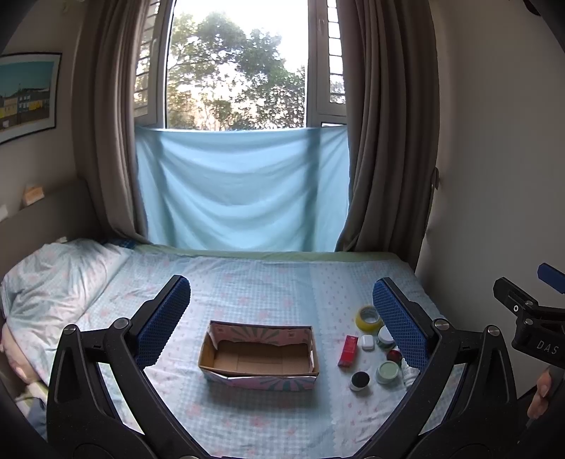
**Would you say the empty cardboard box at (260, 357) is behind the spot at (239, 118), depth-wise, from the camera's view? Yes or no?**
No.

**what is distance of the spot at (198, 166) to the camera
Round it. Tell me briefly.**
Roughly 118 cm.

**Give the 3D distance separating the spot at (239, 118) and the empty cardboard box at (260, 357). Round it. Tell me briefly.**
Around 114 cm, point to point.

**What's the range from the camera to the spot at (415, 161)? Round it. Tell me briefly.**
Depth: 94 cm.

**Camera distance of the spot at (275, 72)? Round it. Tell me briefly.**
Roughly 102 cm.

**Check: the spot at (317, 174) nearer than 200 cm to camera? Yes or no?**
Yes.

